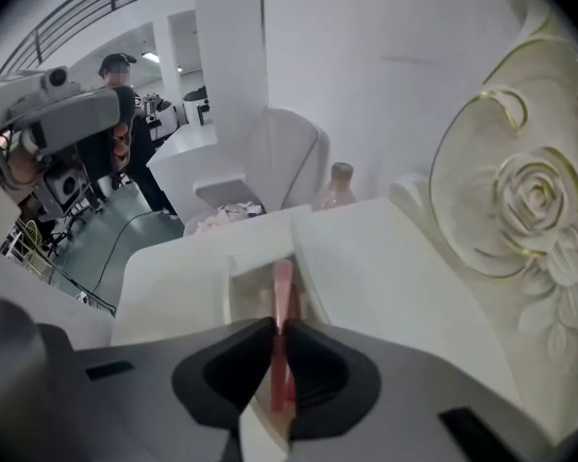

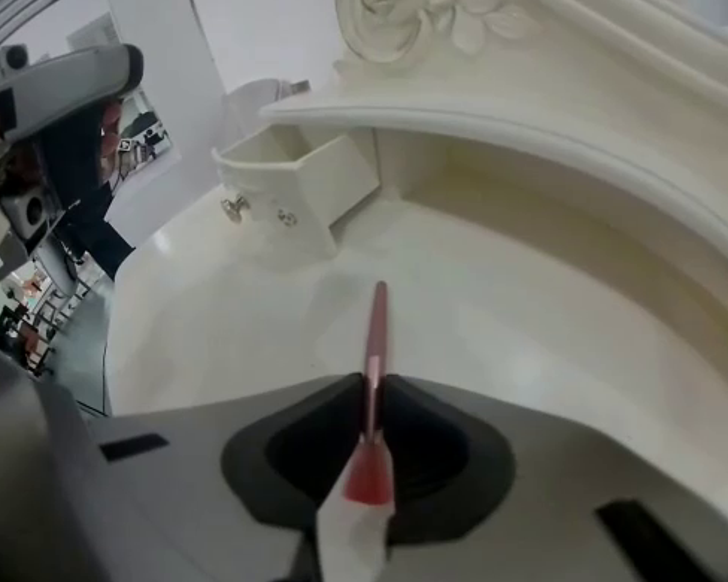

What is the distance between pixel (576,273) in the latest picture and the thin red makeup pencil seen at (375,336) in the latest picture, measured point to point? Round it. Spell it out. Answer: fifteen centimetres
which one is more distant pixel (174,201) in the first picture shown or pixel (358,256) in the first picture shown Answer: pixel (174,201) in the first picture shown
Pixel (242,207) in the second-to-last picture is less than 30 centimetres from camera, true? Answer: no
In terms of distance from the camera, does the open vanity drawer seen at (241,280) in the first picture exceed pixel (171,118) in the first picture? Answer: no
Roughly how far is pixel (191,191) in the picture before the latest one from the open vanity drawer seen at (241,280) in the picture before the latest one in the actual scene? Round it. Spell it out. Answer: eighty-one centimetres
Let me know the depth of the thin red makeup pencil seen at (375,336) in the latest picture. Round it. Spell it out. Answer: twelve centimetres
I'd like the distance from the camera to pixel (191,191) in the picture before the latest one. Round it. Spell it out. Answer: seventy-five centimetres
